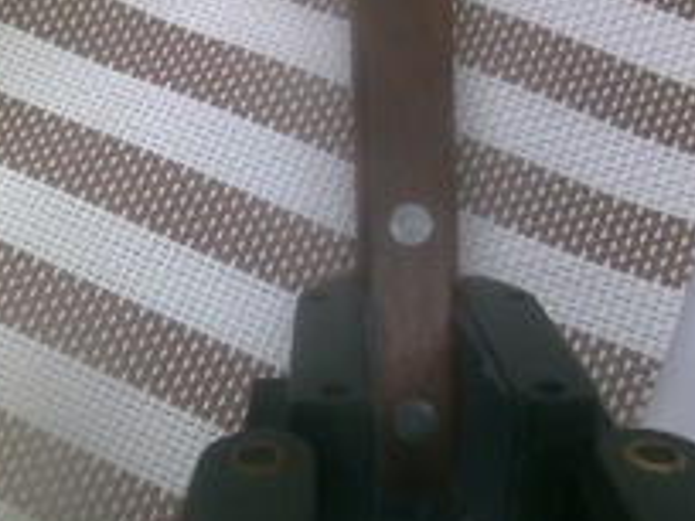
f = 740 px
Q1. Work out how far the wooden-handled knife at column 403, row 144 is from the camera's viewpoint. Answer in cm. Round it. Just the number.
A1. 9

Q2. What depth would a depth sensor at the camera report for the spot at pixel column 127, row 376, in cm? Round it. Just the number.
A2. 11

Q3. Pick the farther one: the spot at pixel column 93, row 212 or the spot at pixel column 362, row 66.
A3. spot at pixel column 93, row 212

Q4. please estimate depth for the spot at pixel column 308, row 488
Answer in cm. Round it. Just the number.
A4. 6

